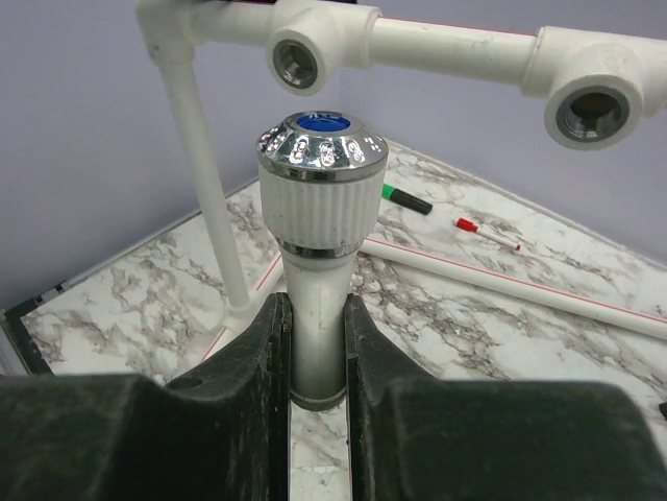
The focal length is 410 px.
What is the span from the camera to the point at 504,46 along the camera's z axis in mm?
205

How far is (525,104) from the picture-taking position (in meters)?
0.65

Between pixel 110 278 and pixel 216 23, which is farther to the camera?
pixel 110 278

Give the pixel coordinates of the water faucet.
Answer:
(321, 188)

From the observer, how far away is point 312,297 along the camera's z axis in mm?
127

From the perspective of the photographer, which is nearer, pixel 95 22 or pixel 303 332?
pixel 303 332

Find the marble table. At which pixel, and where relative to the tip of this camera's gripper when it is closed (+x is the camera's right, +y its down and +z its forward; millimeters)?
[469,346], offset (177, 99, 375)

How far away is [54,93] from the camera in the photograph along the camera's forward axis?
51.9 cm

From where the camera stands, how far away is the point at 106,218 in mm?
653

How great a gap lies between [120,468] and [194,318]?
0.56 meters

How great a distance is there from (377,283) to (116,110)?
45.3 centimetres

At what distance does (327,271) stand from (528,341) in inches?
19.22

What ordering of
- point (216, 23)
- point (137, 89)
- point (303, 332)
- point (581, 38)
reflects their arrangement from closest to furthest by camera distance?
1. point (303, 332)
2. point (581, 38)
3. point (216, 23)
4. point (137, 89)

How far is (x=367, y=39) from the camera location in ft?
0.74

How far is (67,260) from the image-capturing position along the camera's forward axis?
0.64 m

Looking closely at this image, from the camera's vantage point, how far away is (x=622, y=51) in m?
0.18

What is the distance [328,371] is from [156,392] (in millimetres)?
94

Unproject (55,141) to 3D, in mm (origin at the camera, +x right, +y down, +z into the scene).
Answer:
(-380, -151, 546)

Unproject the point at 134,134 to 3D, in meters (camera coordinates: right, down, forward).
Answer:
(-0.308, -0.182, 0.619)
